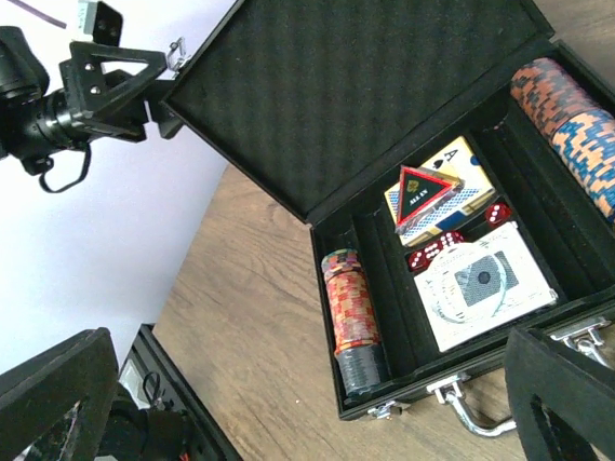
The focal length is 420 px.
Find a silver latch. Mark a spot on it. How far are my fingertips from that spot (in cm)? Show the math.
Where the fingertips would meet: at (309, 354), depth ≈ 9.5 cm
Silver latch: at (389, 409), depth ≈ 31.9 cm
Ahead = object depth − fingertip depth = 31.9 − 9.5 = 22.4 cm
Right of the fingertips ≈ 6.5 cm
Down from the fingertips ≈ 12.4 cm
Straight-line distance = √(ahead² + right² + down²) = √(22.4² + 6.5² + 12.4²) = 26.4 cm
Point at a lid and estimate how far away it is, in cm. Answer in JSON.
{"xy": [351, 39], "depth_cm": 36.6}
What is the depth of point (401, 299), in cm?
38.0
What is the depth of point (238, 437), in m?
0.48
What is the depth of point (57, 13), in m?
0.68
